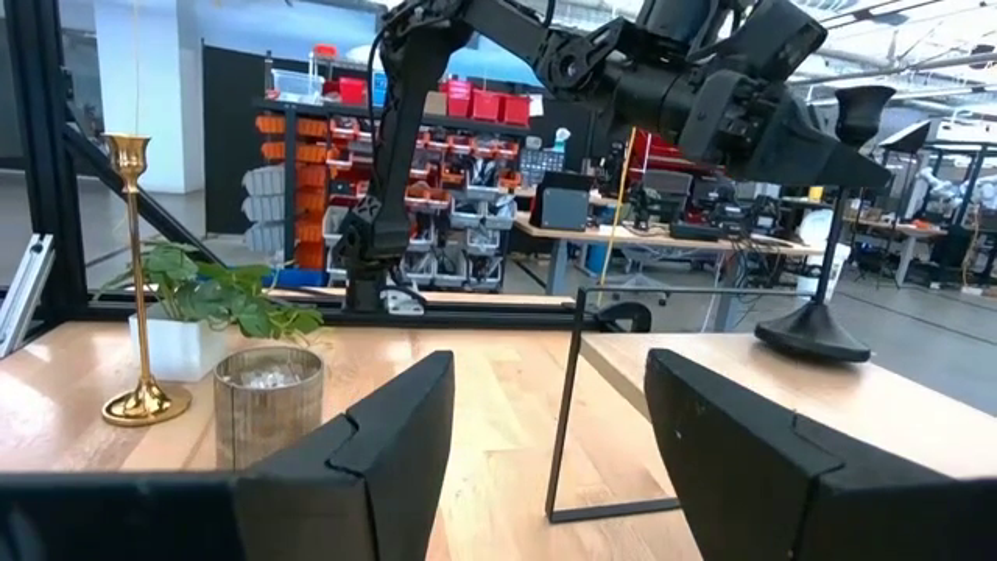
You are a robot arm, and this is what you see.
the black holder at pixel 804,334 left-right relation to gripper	Right.
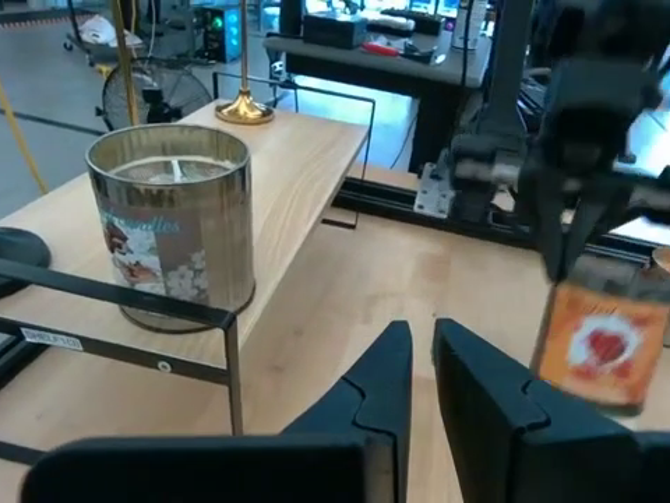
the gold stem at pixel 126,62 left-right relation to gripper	Left.
